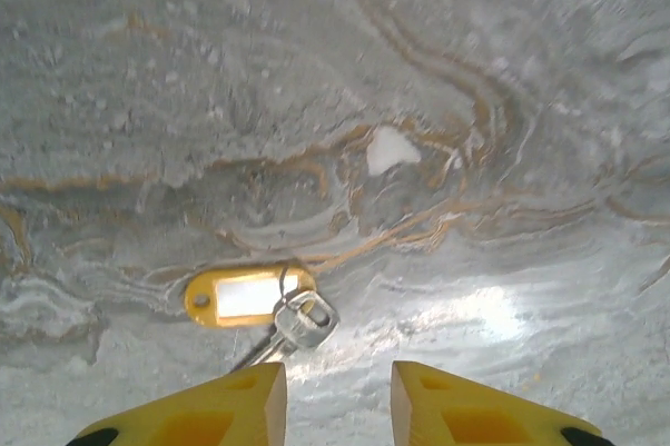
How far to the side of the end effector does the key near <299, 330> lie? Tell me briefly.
Probably 0.6 inches to the left.
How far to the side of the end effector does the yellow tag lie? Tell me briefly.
Probably 1.4 inches to the left.
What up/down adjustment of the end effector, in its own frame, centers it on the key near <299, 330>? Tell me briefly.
Shift 1.6 inches down.
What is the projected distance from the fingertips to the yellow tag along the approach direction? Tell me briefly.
About 2.6 inches along the axis.
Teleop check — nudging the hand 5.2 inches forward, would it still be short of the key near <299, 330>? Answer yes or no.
No.
